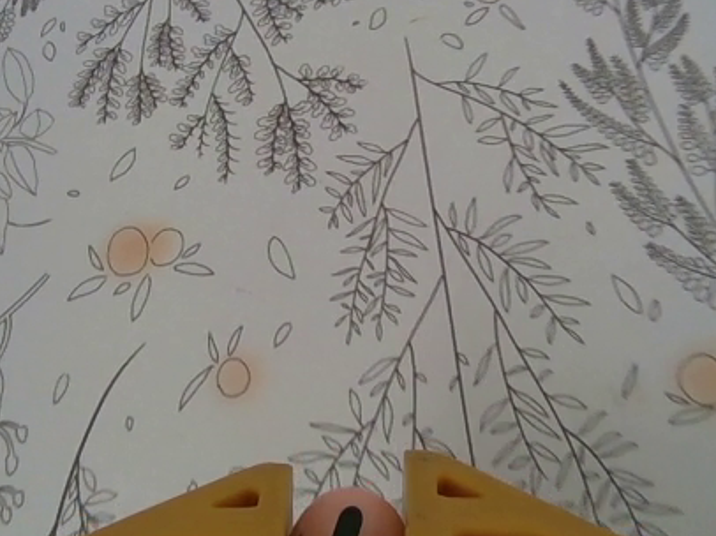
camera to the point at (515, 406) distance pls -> 14.5 cm
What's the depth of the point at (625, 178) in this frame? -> 15.7 cm
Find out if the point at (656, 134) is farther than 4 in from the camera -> yes
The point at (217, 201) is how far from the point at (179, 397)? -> 4.8 cm
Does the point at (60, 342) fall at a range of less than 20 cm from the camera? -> yes
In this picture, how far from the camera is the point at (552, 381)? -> 14.5 cm
